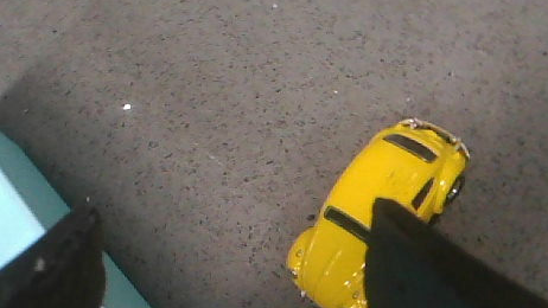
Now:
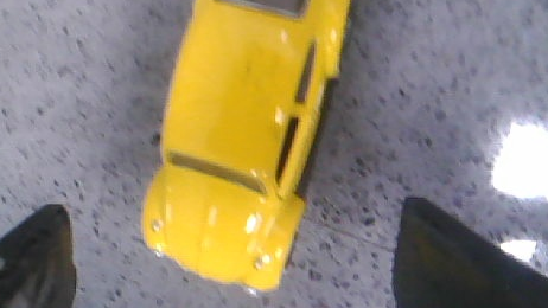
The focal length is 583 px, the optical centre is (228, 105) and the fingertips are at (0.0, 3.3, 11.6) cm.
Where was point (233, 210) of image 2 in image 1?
[352, 256]
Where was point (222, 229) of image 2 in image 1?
[340, 266]
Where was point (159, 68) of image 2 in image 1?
[329, 178]
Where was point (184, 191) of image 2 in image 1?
[326, 235]
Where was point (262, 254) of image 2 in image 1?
[359, 292]
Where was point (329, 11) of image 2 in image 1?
[447, 169]
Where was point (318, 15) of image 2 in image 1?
[440, 167]
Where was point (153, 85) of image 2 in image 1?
[321, 187]
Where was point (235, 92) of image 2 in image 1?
[380, 185]
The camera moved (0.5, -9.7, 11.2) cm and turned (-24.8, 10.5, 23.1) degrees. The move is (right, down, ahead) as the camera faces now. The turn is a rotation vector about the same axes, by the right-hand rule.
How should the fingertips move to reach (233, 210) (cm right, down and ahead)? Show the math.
In image 1: (352, 256)
Lens distortion: small
With the camera's turn undone = (352, 256) rotated by (24.8, -10.5, -23.1) degrees = (242, -33)
Parallax in y = -33 − 210 = -243 px
Pixels from centre = -33 − 105 = -138 px
Depth = (focal length × move down − pixels from centre × move ahead) / parallax = (583 × (-9.7) − (-138) × 11.2) / (-243) = (-5655.1 − (-1545.6)) / (-243) = -4109.5 / (-243) = 16.9 cm
Right of the camera = (x − centre x) × depth / focal length = (233 − 228) × 16.9 / 583 = 0.1 cm
Down from the camera = (y − centre y) × depth / focal length = (210 − 105) × 16.9 / 583 = 3.0 cm
Offset = (right, down, depth) − fingertips = (0.1, 3.0, 16.9) − (0.0, 3.3, 11.6) = (0.1, -0.3, 5.3) cm
Would the fingertips close on that exact spot? no
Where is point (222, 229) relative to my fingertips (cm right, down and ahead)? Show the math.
In image 1: (340, 266)
Lens distortion: small
With the camera's turn undone = (340, 266) rotated by (24.8, -10.5, -23.1) degrees = (234, -20)
Parallax in y = -20 − 229 = -249 px
Pixels from centre = -20 − 105 = -125 px
Depth = (focal length × move down − pixels from centre × move ahead) / parallax = (583 × (-9.7) − (-125) × 11.2) / (-249) = (-5655.1 − (-1400)) / (-249) = -4255.1 / (-249) = 17.1 cm
Right of the camera = (x − centre x) × depth / focal length = (222 − 228) × 17.1 / 583 = -0.2 cm
Down from the camera = (y − centre y) × depth / focal length = (229 − 105) × 17.1 / 583 = 3.6 cm
Offset = (right, down, depth) − fingertips = (-0.2, 3.6, 17.1) − (0.0, 3.3, 11.6) = (-0.2, 0.3, 5.5) cm
Would the fingertips close on that exact spot? no
